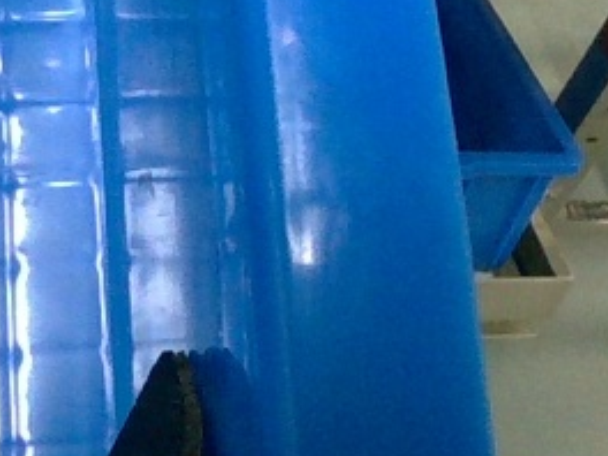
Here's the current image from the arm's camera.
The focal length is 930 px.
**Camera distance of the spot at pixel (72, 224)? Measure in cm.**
The spot at pixel (72, 224) sits 22.1cm from the camera.

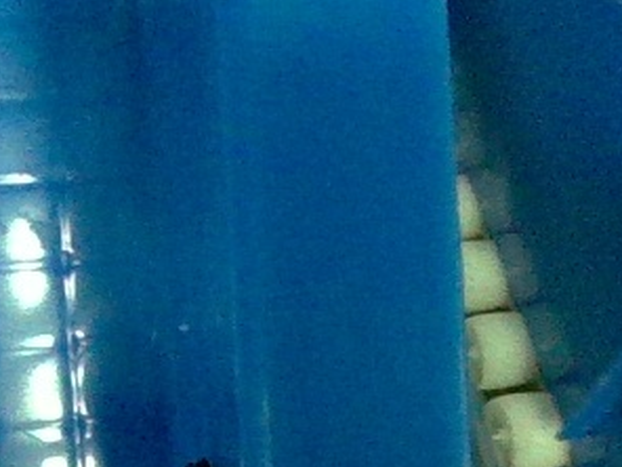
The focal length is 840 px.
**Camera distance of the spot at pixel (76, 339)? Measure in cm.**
The spot at pixel (76, 339) sits 20.9cm from the camera.

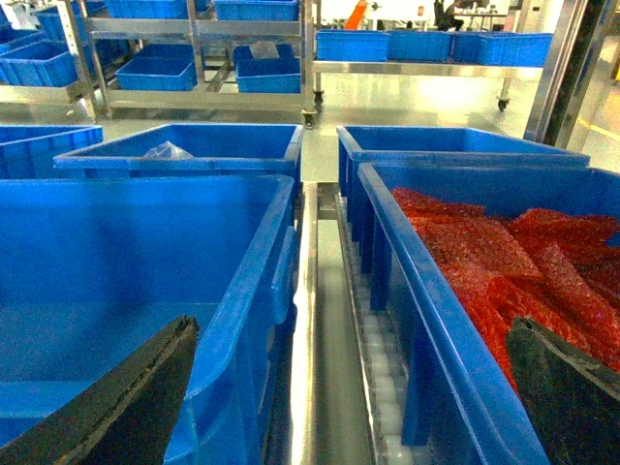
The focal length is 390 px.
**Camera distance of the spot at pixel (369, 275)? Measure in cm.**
The spot at pixel (369, 275) sits 58.1cm from the camera.

